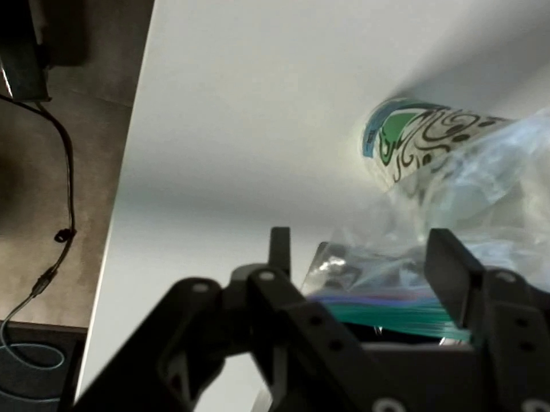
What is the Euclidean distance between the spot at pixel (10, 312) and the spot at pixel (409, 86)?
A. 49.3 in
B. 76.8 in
A.
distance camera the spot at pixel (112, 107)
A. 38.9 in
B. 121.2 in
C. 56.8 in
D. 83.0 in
A.
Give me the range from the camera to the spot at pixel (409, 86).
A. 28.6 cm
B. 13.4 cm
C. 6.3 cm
A.
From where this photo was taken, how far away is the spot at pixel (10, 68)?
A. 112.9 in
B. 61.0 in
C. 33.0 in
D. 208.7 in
C.
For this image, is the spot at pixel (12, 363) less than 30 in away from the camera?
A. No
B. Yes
A.
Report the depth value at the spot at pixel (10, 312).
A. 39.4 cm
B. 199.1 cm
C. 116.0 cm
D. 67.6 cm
C.
